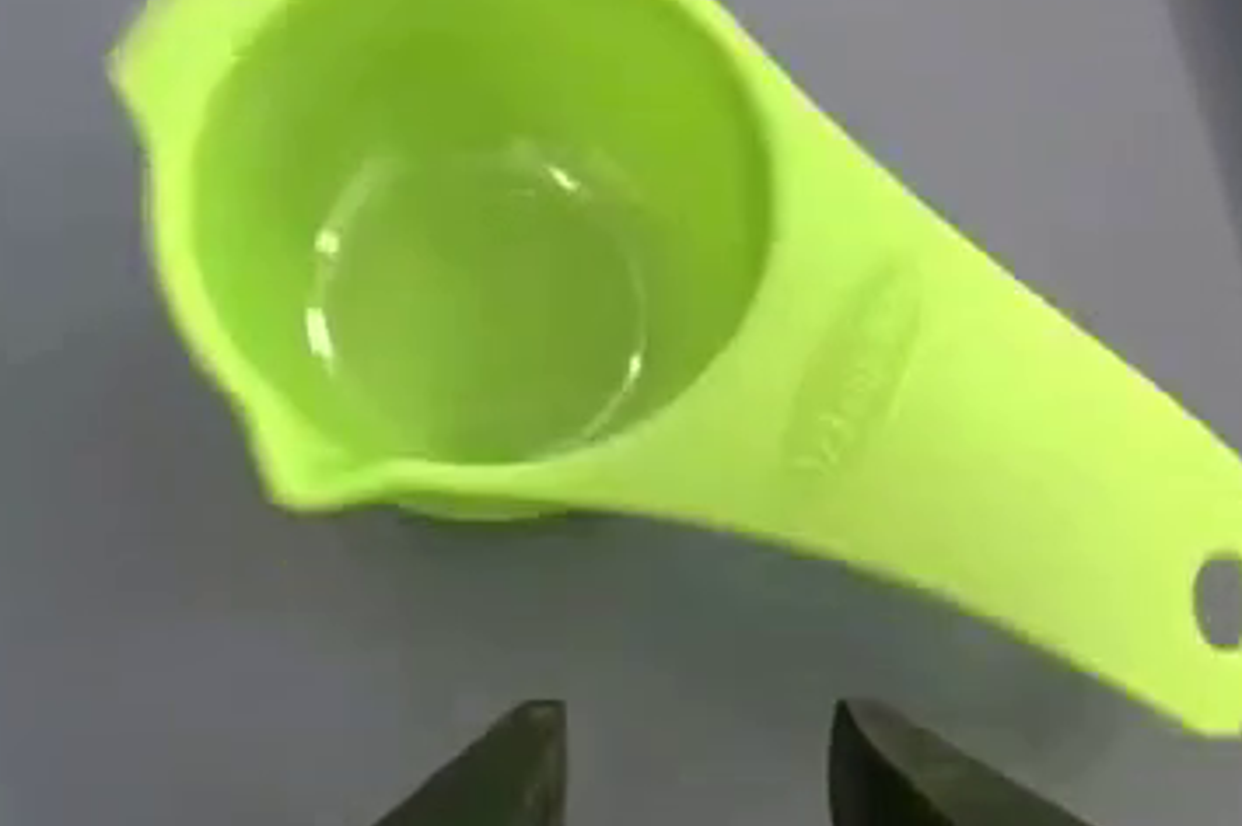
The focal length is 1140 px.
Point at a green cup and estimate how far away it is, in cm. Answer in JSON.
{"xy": [558, 278], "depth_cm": 13.9}
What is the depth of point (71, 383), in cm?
14.6
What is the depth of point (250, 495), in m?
0.144
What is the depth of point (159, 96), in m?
0.111
